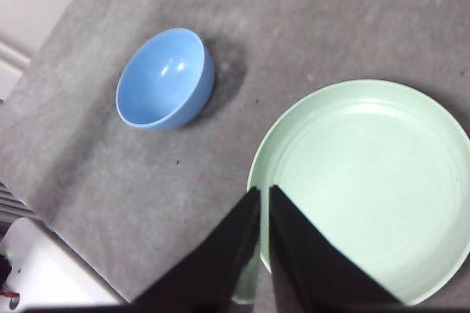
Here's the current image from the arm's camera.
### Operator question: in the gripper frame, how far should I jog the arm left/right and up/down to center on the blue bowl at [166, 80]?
left by 13.0 cm; down by 8.6 cm

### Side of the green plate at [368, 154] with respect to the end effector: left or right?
right

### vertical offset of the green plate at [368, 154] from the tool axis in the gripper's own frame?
down by 9.9 cm

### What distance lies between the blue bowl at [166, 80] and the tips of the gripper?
42.8 cm

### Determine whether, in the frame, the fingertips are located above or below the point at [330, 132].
below

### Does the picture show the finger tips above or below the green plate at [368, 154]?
below

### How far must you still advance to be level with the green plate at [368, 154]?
21.2 cm

